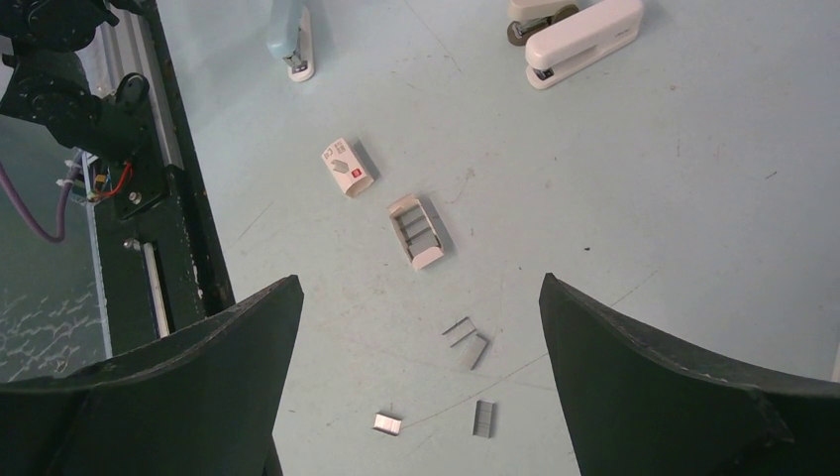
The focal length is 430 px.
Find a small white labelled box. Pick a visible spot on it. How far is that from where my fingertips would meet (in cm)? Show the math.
Where the fingertips would meet: at (419, 286), depth ≈ 14.9 cm
Small white labelled box: at (351, 176), depth ≈ 41.0 cm
Forward = object depth − fingertip depth = 41.0 − 14.9 = 26.1 cm
Right of the fingertips ≈ -6.8 cm
Down from the fingertips ≈ -7.6 cm
Distance = √(forward² + right² + down²) = √(26.1² + (-6.8)² + (-7.6)²) = 28.0 cm
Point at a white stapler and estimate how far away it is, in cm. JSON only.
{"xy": [576, 42], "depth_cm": 35.8}
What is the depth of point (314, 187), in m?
0.443
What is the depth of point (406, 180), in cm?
41.5
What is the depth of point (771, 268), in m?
0.308
